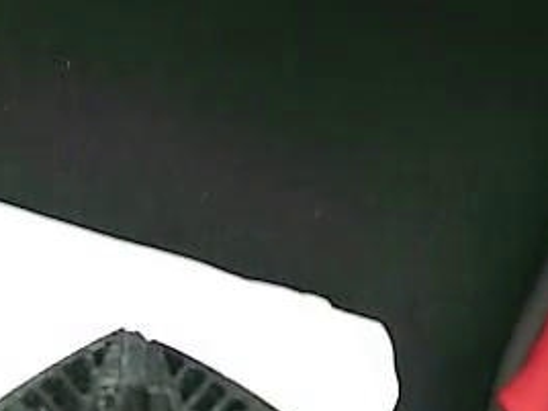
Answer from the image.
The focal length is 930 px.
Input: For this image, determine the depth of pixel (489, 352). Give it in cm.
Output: Close to 28.9 centimetres.
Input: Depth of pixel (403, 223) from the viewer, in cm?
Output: The camera is 29.3 centimetres from pixel (403, 223).
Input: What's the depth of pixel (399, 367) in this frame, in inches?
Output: It's roughly 11.2 inches from the lens.
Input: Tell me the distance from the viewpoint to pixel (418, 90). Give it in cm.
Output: 30.1 centimetres, roughly.
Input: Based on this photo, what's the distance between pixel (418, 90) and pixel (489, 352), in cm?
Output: Close to 8.4 centimetres.
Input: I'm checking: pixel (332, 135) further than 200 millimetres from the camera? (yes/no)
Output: Yes
